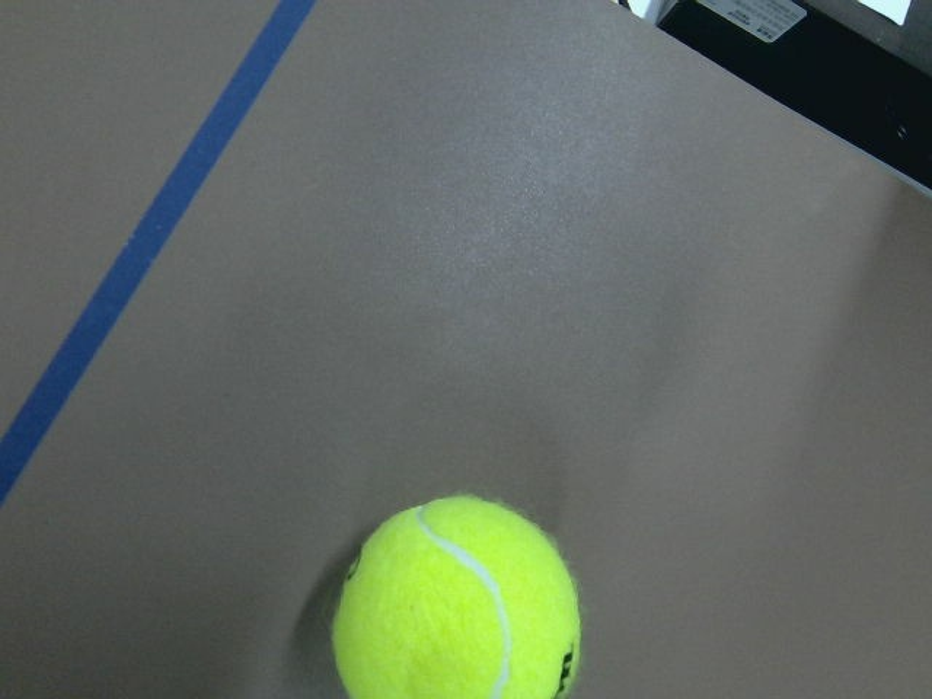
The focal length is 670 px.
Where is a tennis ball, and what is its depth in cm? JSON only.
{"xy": [460, 607], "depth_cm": 14.9}
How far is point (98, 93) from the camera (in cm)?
19.9
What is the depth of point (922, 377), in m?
0.252
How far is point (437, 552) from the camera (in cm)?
15.7
